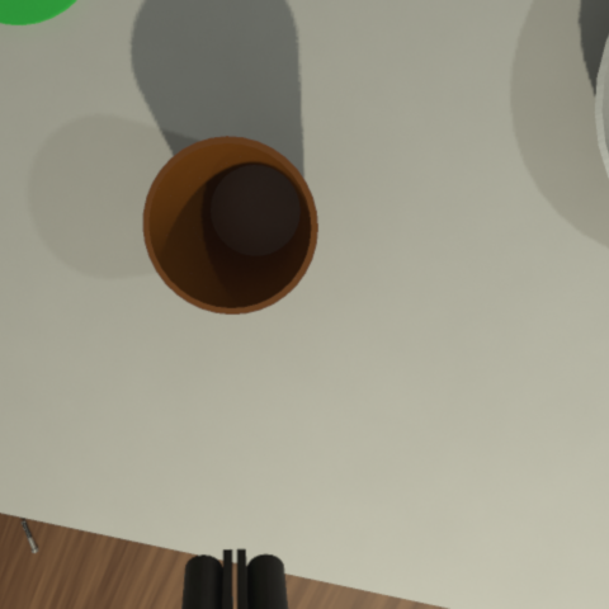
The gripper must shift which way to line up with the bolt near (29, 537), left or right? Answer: Left for the bolt near (29, 537).
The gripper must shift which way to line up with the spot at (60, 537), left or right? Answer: Left for the spot at (60, 537).
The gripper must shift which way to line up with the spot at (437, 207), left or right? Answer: Right for the spot at (437, 207).
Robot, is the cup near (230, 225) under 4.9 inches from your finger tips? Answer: No
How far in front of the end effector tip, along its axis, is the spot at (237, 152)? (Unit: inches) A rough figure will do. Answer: 9 inches.
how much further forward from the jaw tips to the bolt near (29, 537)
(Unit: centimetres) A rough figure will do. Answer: Close to 27 centimetres.
